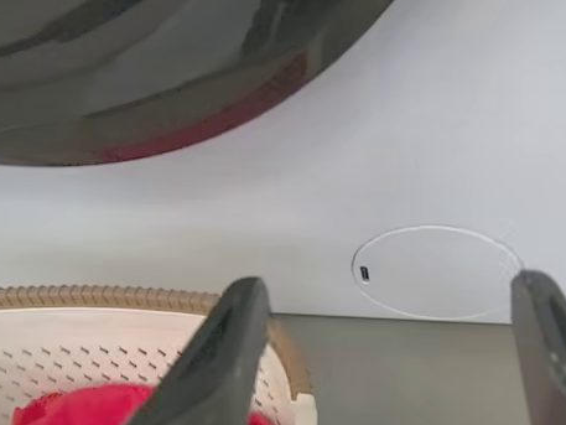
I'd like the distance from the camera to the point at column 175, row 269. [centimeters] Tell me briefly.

The point at column 175, row 269 sits 41.7 centimeters from the camera.

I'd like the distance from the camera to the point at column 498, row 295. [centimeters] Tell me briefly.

The point at column 498, row 295 sits 38.0 centimeters from the camera.

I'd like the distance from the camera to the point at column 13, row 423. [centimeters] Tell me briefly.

The point at column 13, row 423 sits 41.4 centimeters from the camera.

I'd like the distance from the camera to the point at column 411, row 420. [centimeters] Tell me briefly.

The point at column 411, row 420 sits 43.1 centimeters from the camera.

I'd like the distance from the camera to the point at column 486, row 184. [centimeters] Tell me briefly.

The point at column 486, row 184 sits 28.7 centimeters from the camera.

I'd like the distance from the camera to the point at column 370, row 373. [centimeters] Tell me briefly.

The point at column 370, row 373 sits 45.7 centimeters from the camera.

